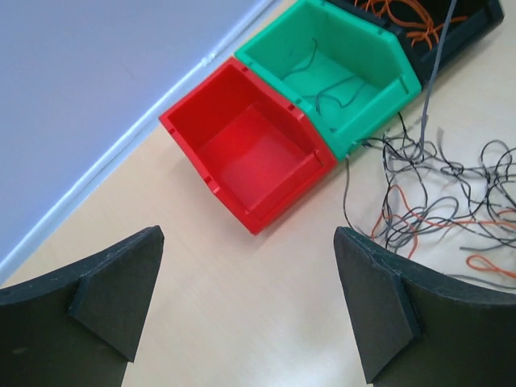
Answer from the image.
Q1. Would turning the camera left swing it toward or away from the black plastic tray @ (x=484, y=14)?
A1. away from

Q2. If someone accidentally deleted half the image and the part of the black plastic tray @ (x=484, y=14) survived, which half went, right or left?
A2. left

Q3. Which side of the image centre has room free of the green bin @ (x=337, y=64), left or right?
A3. left

Q4. If the green bin @ (x=337, y=64) were shoved to the left across the picture, would it head toward the edge or the middle?
A4. the middle

